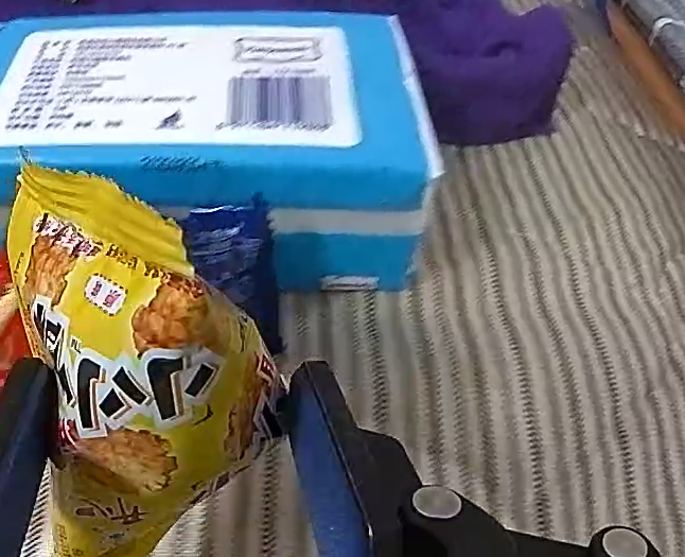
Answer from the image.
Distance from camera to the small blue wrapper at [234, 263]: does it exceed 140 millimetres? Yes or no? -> Yes
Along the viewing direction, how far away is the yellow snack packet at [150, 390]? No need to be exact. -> About 88 millimetres
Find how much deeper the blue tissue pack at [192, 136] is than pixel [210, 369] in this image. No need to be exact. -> About 85 millimetres
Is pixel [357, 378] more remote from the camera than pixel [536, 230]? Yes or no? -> No
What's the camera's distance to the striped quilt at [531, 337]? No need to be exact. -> About 217 millimetres
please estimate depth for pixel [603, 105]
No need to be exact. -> About 315 millimetres
